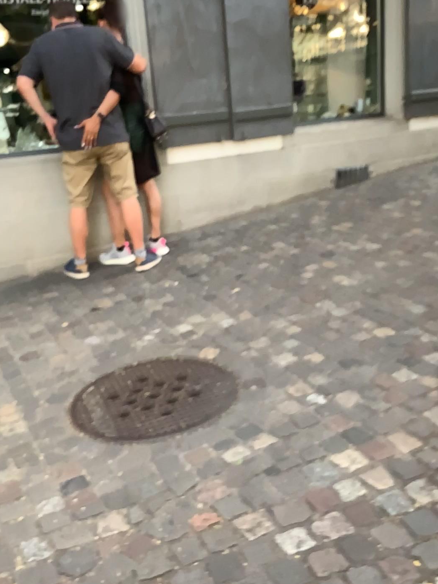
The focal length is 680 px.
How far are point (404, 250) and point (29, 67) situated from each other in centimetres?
256

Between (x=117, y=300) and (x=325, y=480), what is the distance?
2108 mm

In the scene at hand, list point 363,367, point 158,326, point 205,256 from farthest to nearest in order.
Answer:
1. point 205,256
2. point 158,326
3. point 363,367

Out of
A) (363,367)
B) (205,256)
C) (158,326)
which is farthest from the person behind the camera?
(205,256)

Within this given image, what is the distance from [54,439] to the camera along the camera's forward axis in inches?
101

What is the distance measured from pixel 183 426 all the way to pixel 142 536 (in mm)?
611

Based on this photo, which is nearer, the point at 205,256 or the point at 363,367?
the point at 363,367

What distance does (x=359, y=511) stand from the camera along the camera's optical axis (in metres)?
2.02

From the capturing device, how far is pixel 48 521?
210 cm

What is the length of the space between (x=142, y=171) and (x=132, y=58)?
0.73 meters

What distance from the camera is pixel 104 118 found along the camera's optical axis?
14.0 ft

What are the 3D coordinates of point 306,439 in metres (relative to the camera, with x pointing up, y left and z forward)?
(-0.52, -0.31, 2.39)

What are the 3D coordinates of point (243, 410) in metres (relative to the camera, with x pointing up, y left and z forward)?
(-0.46, -0.09, 2.62)

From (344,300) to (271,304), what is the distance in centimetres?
39

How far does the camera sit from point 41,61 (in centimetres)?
410

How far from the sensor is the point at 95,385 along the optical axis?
2.95 meters

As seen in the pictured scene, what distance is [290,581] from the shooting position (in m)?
1.79

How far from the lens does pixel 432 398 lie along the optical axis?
8.39 feet

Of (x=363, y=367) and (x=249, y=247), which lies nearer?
(x=363, y=367)

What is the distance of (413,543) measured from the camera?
1884 mm

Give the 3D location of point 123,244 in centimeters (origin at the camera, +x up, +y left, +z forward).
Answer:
(33, 65, 462)

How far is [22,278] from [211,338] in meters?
1.80
